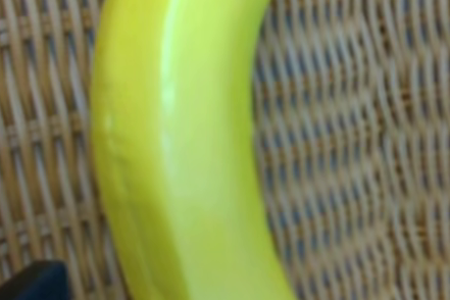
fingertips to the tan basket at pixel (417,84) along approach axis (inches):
3.4
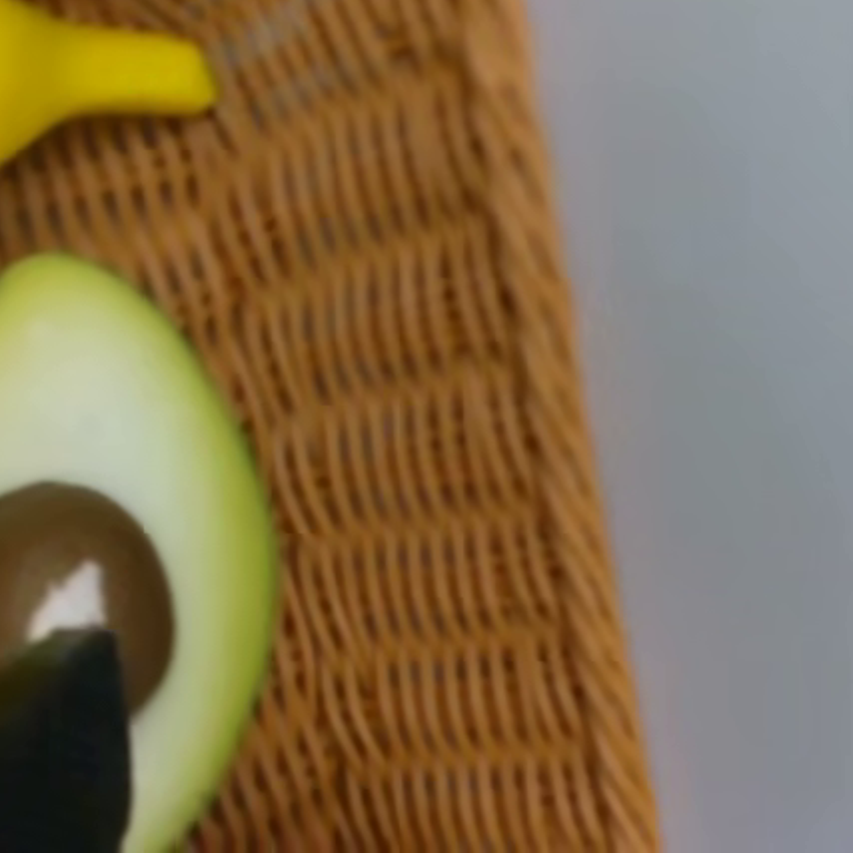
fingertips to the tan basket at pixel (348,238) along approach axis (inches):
4.1
